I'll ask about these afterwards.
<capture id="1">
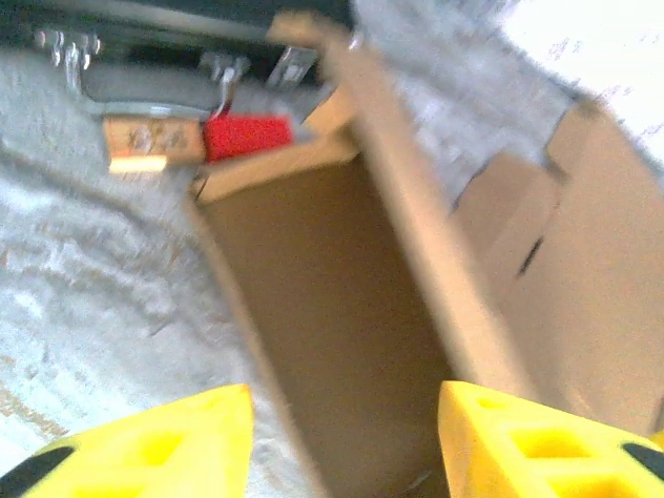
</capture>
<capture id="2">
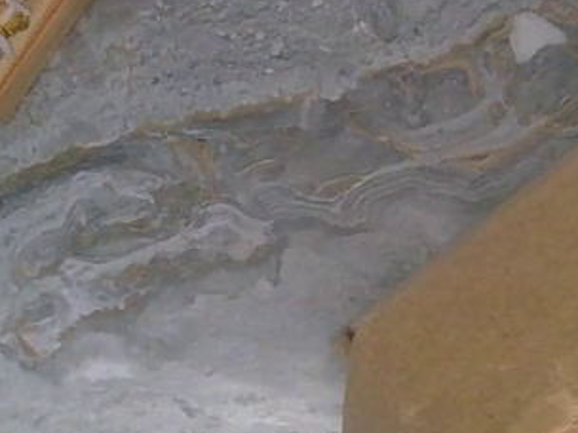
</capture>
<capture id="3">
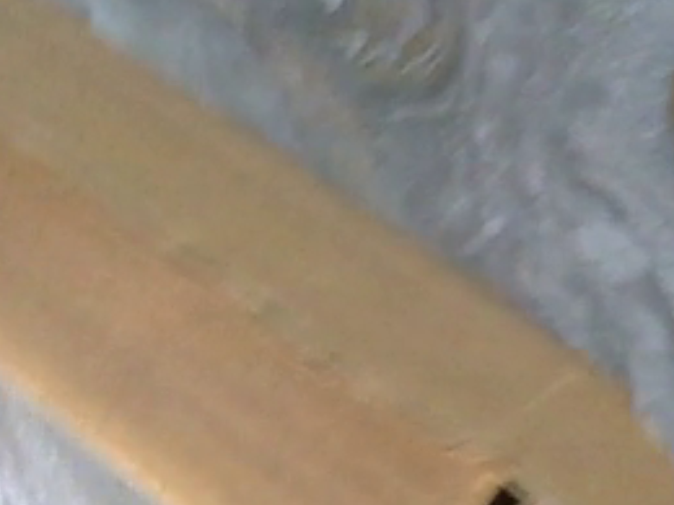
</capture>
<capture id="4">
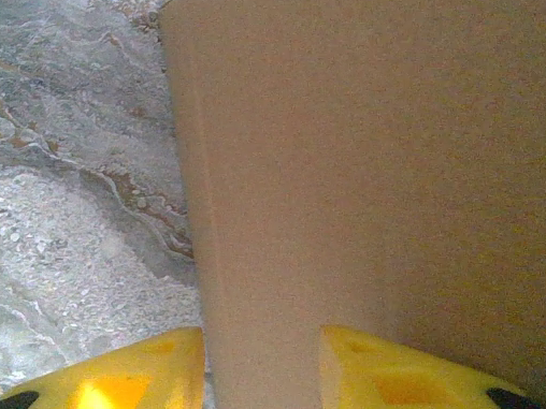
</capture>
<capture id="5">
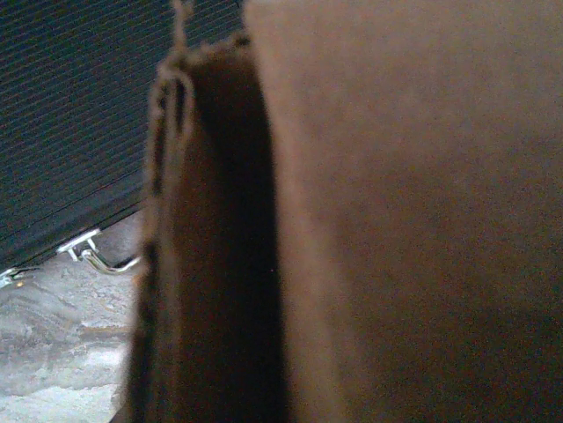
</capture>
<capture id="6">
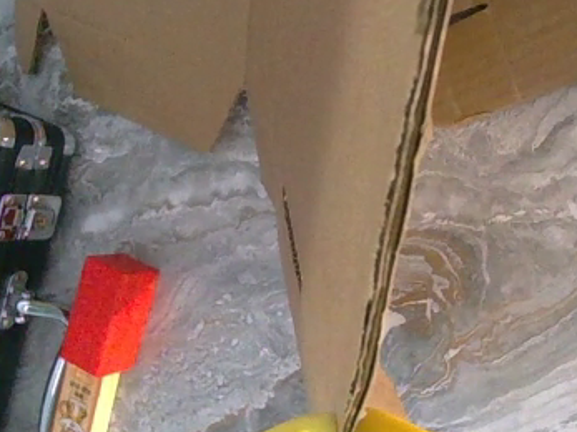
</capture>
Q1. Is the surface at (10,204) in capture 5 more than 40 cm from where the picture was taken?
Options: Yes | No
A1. No

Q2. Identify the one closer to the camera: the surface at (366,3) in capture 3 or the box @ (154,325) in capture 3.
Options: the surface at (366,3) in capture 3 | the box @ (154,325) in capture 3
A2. the box @ (154,325) in capture 3

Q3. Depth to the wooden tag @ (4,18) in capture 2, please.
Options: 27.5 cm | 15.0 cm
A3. 27.5 cm

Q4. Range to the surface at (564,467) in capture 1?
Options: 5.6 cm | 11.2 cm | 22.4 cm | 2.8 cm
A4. 5.6 cm

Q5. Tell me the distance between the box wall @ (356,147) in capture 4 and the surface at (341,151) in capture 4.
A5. 0.6 cm

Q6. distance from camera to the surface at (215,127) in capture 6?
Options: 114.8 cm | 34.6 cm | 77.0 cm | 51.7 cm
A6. 34.6 cm

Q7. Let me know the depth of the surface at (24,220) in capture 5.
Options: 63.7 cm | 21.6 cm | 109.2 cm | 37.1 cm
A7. 21.6 cm

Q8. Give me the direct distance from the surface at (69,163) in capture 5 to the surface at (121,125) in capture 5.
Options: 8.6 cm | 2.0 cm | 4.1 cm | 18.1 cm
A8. 4.1 cm

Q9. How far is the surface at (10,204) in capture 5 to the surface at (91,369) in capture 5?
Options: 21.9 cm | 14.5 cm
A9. 14.5 cm

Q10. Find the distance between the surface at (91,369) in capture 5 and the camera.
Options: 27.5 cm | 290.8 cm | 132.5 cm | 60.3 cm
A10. 27.5 cm

